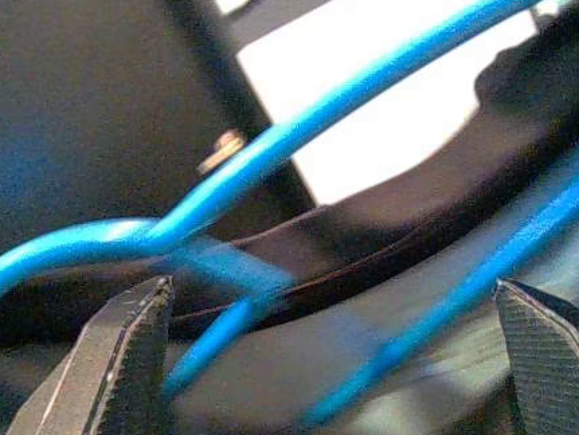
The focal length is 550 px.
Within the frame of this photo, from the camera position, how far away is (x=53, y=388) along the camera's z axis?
75 mm

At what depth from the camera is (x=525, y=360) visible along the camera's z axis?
98 mm

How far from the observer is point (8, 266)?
0.107 metres

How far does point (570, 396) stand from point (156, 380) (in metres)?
0.065

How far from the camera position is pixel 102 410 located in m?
0.073

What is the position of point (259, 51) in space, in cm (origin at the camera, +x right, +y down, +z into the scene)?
(-6.0, -33.1, 108.5)

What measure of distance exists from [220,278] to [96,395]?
0.132 ft

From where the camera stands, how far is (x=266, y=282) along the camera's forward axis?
11.6 cm

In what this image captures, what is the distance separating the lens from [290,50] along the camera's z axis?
109.9 cm

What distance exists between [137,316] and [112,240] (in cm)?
2.9

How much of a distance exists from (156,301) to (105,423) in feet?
0.089

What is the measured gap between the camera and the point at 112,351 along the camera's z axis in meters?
0.081

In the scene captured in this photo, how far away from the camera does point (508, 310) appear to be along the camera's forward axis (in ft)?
0.343

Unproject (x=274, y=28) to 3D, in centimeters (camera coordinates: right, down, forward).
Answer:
(-3.0, -37.8, 108.8)

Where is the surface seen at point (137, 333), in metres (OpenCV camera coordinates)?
(-0.024, 0.018, 0.086)

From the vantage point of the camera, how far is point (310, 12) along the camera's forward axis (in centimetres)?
110.1
